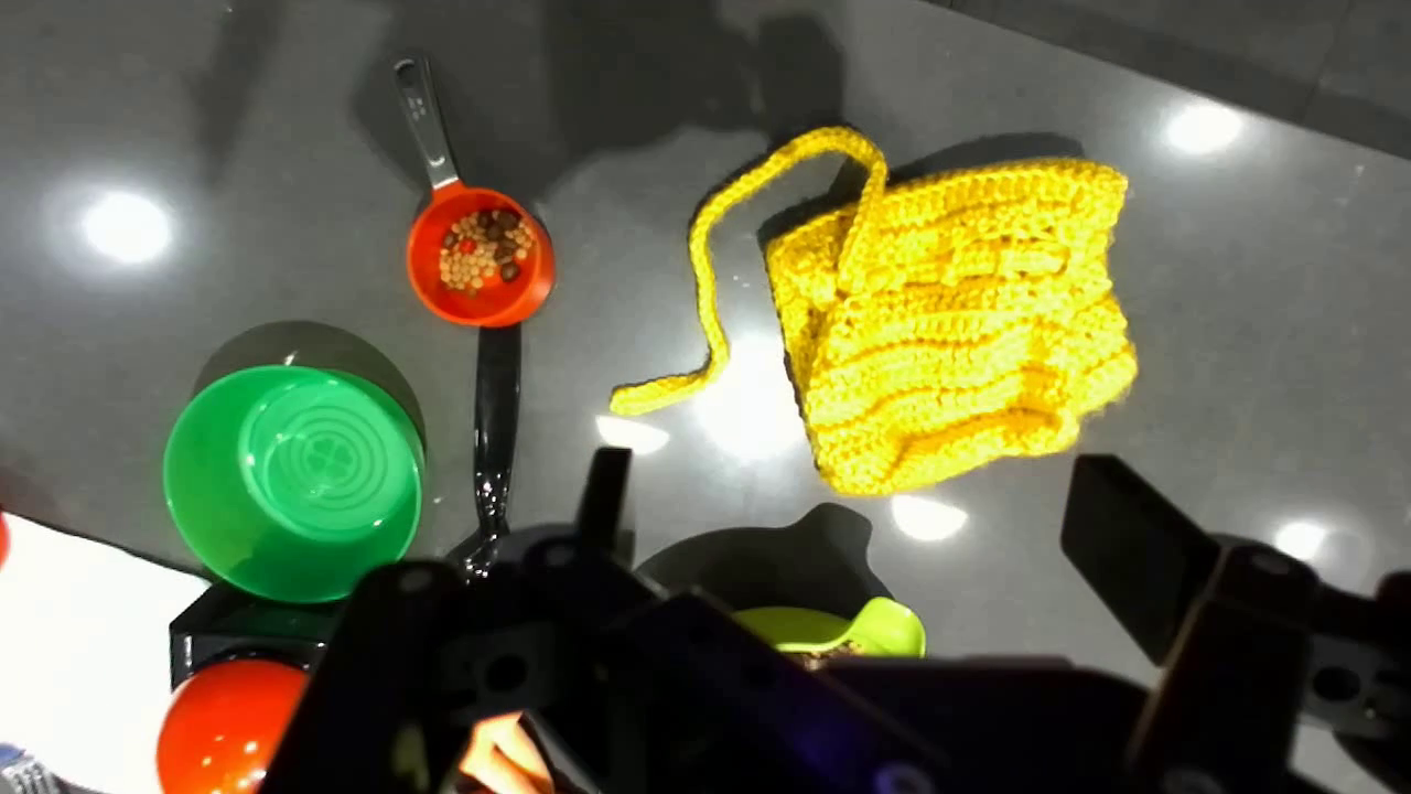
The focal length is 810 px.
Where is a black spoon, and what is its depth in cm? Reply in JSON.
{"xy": [497, 430], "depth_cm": 43.0}
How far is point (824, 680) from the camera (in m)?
0.085
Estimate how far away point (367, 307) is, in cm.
41.3
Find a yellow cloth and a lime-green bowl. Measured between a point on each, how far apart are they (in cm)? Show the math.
Yellow cloth: at (960, 332), depth ≈ 37.6 cm
Lime-green bowl: at (889, 630), depth ≈ 43.5 cm
Gap in the image plane ≈ 15.7 cm
Depth gap = 43.5 − 37.6 = 5.9 cm
Straight-line distance = √(gap in the image plane² + depth gap²) = √(15.7² + 5.9²) = 16.8 cm
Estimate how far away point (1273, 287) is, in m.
0.425
